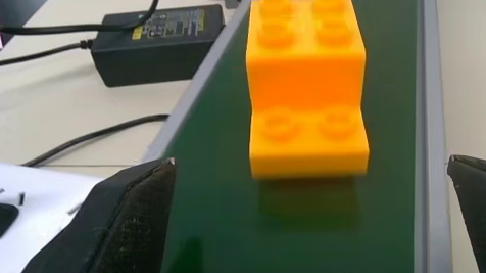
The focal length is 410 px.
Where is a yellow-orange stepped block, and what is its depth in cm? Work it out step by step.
Pixel: (307, 90)
Edge pixels: (248, 84), (364, 80)
Span in pixels = sqrt((364 - 248)^2 + (84 - 80)^2) = 116 px
True span: about 3.4 cm
Depth = focal length * true span / span in pixels = 410 * 3.4 / 116 = 12.0 cm
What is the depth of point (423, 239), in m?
0.109
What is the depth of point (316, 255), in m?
0.106
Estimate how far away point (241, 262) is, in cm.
10.5
